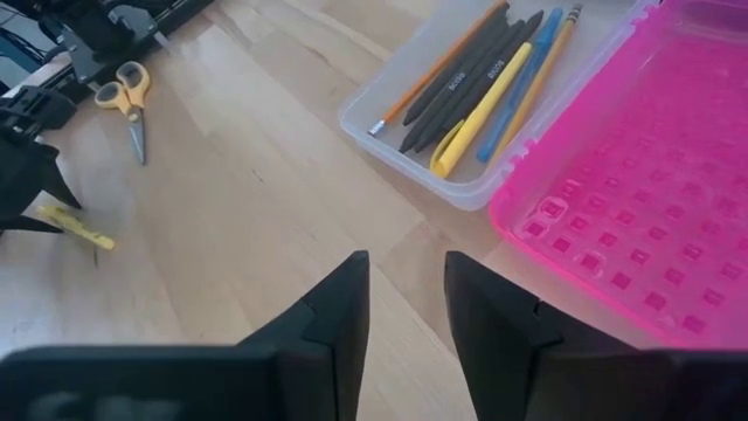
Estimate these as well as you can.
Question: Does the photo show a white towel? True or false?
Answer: false

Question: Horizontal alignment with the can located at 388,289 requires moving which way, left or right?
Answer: no can in view

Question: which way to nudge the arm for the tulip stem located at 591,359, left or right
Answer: not in this picture

